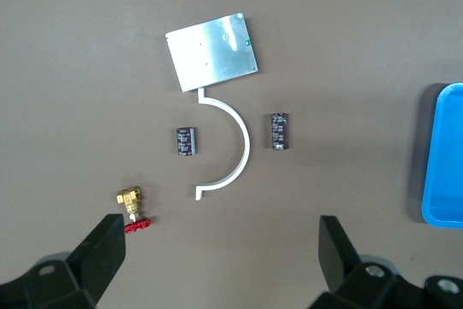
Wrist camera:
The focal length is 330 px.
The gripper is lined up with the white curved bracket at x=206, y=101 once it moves 2.0 in to the left and 1.6 in up.
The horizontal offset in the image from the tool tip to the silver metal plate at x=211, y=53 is 1.6 in to the left.
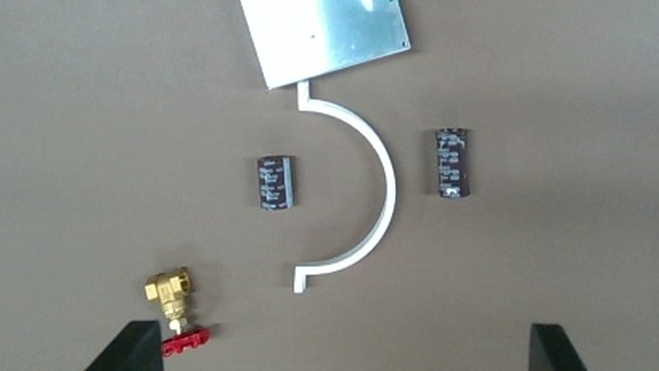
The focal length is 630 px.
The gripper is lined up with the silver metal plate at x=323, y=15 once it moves 1.7 in to the left and 4.8 in up.
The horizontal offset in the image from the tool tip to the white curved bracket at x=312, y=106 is 2.2 in to the left.
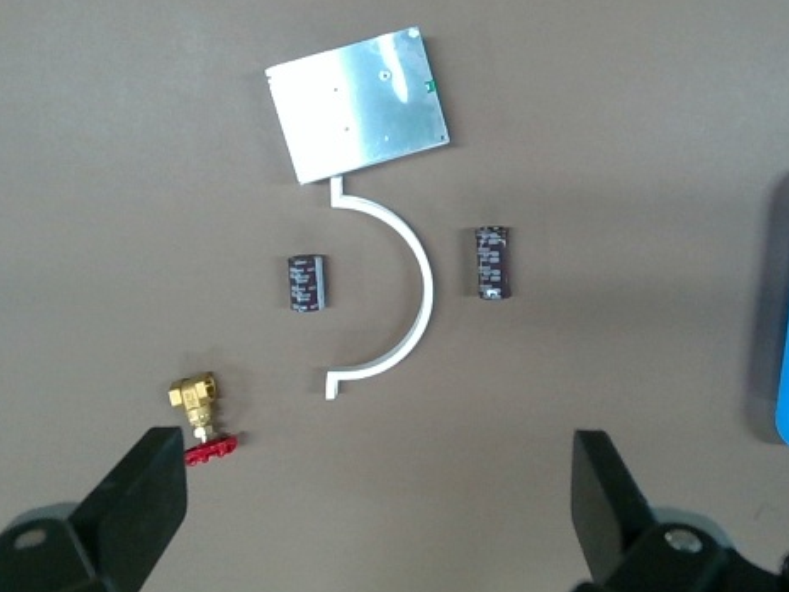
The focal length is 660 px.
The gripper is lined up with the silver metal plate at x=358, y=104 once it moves 1.6 in to the left and 4.8 in up.
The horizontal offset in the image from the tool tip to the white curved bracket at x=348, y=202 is 2.0 in to the left.
